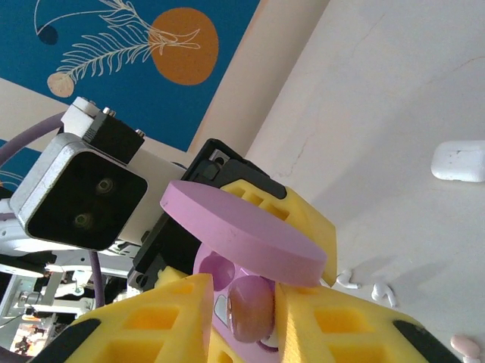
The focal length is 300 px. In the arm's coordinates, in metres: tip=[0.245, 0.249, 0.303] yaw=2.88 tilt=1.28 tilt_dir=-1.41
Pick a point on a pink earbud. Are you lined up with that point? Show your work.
Pink earbud: at (464, 345)
Spot straight below the gripper: (245, 288)
Offset right in the image ≈ -0.054 m (measured in the arm's xy plane; from this camera angle, the point appears right of the landing spot)
Offset up in the image ≈ 0.004 m
Image right, in the arm's axes = (cos(yaw), sin(yaw)) = (cos(2.88), sin(2.88)) = (-0.966, 0.259)
Image up, in the arm's axes = (-sin(yaw), cos(yaw)) = (-0.259, -0.966)
Move = offset right · image right + offset up · image up = -0.054 · (-0.966, 0.259) + 0.004 · (-0.259, -0.966) = (0.051, -0.018) m
Goal = tip + move = (0.245, 0.249) + (0.051, -0.018) = (0.296, 0.231) m
Distance to move = √(0.051² + (-0.018)²) = 0.054 m
Lined up (within 0.02 m)? 0.054 ≥ 0.02, so no
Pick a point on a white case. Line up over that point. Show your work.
White case: at (458, 160)
Spot straight below the gripper: (245, 288)
Offset right in the image ≈ 0.013 m
Offset up in the image ≈ 0.170 m
Image right, in the arm's axes = (cos(yaw), sin(yaw)) = (cos(2.88), sin(2.88)) = (-0.966, 0.259)
Image up, in the arm's axes = (-sin(yaw), cos(yaw)) = (-0.259, -0.966)
Move = offset right · image right + offset up · image up = 0.013 · (-0.966, 0.259) + 0.170 · (-0.259, -0.966) = (-0.057, -0.161) m
Goal = tip + move = (0.245, 0.249) + (-0.057, -0.161) = (0.188, 0.088) m
Distance to move = √((-0.057)² + (-0.161)²) = 0.171 m
Lined up already (within 0.02 m)? 0.171 ≥ 0.02, so no
